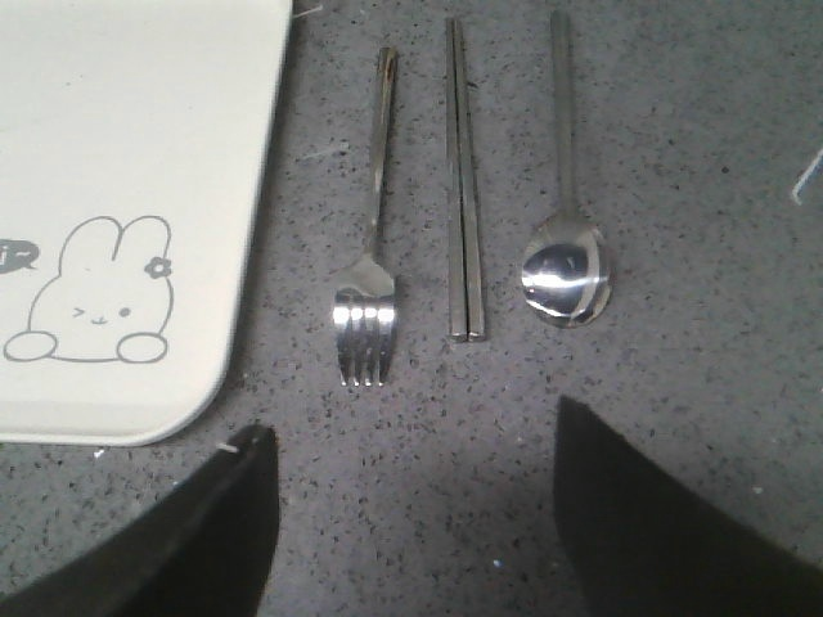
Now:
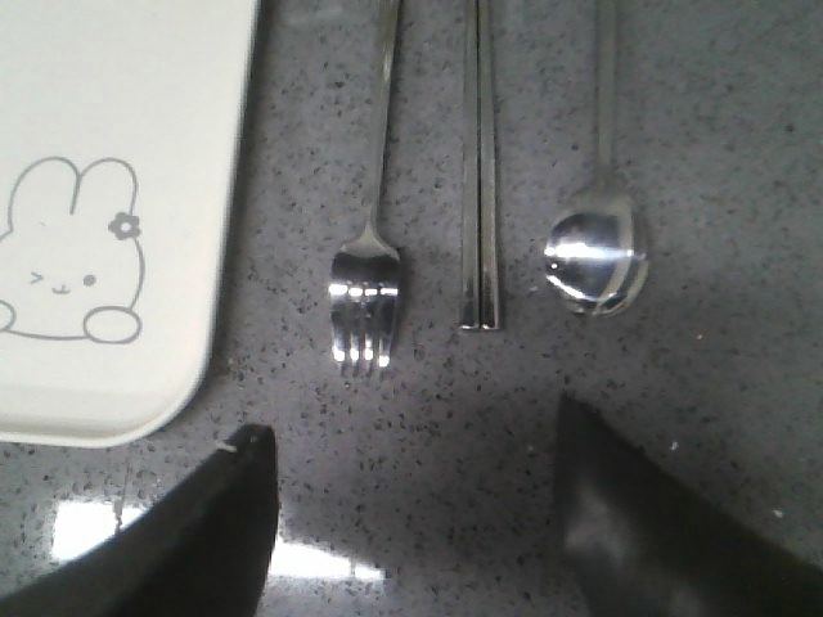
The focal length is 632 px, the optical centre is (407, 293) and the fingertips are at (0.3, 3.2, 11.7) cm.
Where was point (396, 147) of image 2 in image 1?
[391, 198]
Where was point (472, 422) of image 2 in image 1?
[464, 419]
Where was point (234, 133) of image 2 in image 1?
[255, 185]
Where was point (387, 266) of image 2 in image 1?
[384, 286]
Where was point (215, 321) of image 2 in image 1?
[232, 340]
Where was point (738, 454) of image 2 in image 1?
[713, 438]
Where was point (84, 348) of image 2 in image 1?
[115, 368]
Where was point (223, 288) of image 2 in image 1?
[240, 313]
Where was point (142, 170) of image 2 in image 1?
[175, 223]
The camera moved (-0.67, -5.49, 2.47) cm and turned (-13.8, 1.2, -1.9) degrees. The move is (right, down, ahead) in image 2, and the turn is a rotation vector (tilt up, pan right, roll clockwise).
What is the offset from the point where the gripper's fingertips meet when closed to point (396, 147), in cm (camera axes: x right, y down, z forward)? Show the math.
Match in image 1: (391, 198)
Lens distortion: small
Without the rotation = (391, 198) rotated by (13.8, -1.2, 1.9) degrees = (382, 32)
Parallax in y = 32 - 147 = -115 px
Pixels from centre = 32 - 293 = -261 px
Depth = (focal length · move down - pixels from centre · move ahead) / parallax = (632 · (-5.49) - (-261) · 2.47) / (-115) = (-3469.68 - (-644.67)) / (-115) = -2825.01 / (-115) = 24.6 cm
Right of the camera = (x - centre x) · depth / focal length = (396 - 407) · 24.6 / 632 = -0.4 cm
Down from the camera = (y - centre y) · depth / focal length = (147 - 293) · 24.6 / 632 = -5.7 cm
From the fingertips = (right, down, depth) - fingertips = (-0.4, -5.7, 24.6) - (0.3, 3.2, 11.7) = (-0.7, -8.9, 12.9) cm
Between the fingers? no
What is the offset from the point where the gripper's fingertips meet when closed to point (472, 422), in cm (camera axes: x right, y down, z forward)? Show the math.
Match in image 1: (464, 419)
Lens distortion: small
Without the rotation = (464, 419) rotated by (13.8, -1.2, 1.9) degrees = (448, 267)
Parallax in y = 267 - 422 = -155 px
Pixels from centre = 267 - 293 = -26 px
Depth = (focal length · move down - pixels from centre · move ahead) / parallax = (632 · (-5.49) - (-26) · 2.47) / (-155) = (-3469.68 - (-64.22)) / (-155) = -3405.46 / (-155) = 22.0 cm
Right of the camera = (x - centre x) · depth / focal length = (472 - 407) · 22.0 / 632 = 2.3 cm
Down from the camera = (y - centre y) · depth / focal length = (422 - 293) · 22.0 / 632 = 4.5 cm
From the fingertips = (right, down, depth) - fingertips = (2.3, 4.5, 22.0) - (0.3, 3.2, 11.7) = (2.0, 1.3, 10.3) cm
Between the fingers? no
